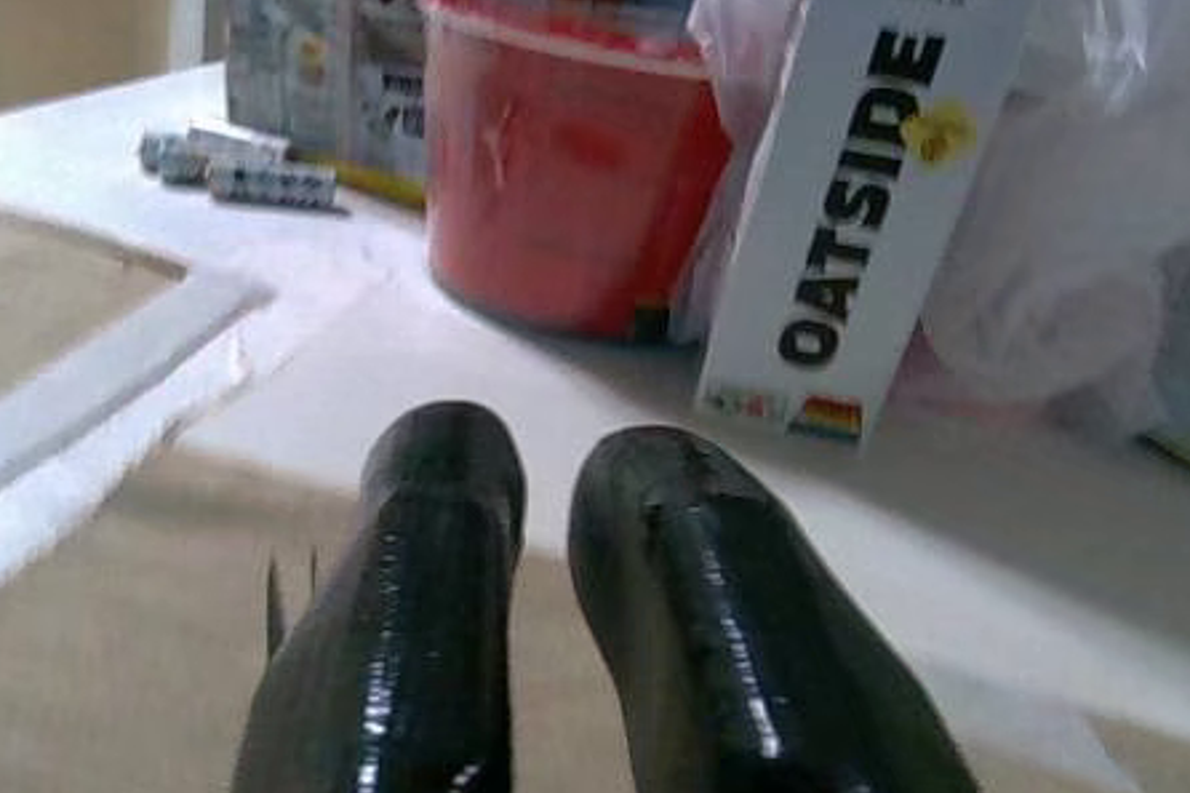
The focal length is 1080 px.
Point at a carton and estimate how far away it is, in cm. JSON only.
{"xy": [905, 41], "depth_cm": 22.8}
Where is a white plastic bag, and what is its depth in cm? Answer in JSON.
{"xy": [1167, 84], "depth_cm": 22.2}
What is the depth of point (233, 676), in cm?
17.0
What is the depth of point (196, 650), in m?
0.175
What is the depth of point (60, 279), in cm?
30.1
